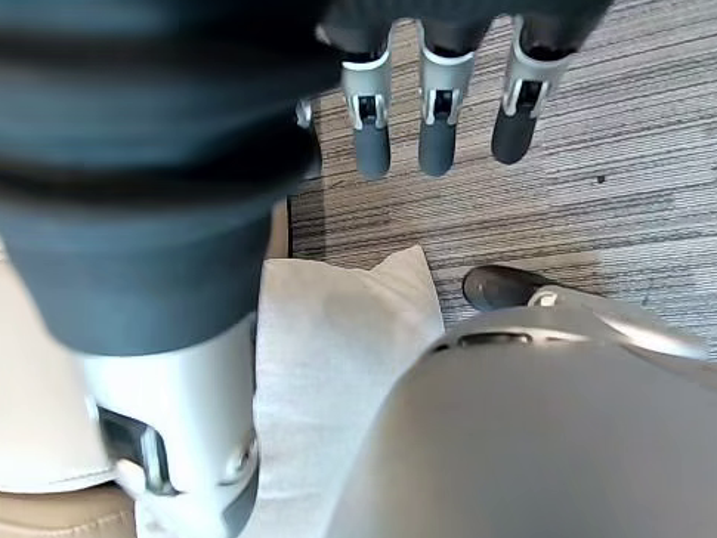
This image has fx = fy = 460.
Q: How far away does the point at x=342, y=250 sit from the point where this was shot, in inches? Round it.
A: The camera is 27 inches from the point at x=342, y=250.
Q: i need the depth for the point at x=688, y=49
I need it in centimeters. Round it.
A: 56 centimeters, roughly.
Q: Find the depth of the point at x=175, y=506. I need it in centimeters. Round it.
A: It's roughly 10 centimeters from the lens.
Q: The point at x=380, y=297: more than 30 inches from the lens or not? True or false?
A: False.
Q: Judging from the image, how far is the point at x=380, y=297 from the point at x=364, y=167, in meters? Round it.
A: Straight line: 0.36 meters.
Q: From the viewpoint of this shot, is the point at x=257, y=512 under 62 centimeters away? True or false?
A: True.
